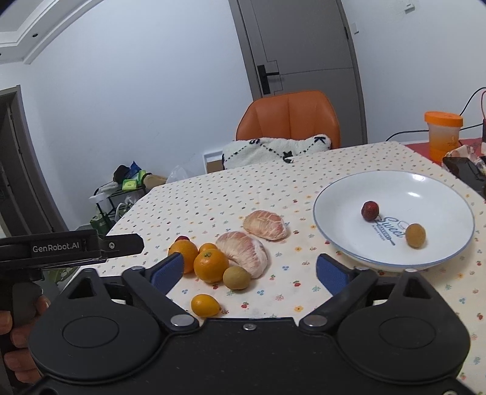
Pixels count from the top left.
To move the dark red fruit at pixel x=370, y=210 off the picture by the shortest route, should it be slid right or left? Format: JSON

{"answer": "right"}

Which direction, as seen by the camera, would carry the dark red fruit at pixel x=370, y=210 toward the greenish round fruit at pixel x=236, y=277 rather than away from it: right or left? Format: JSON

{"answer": "left"}

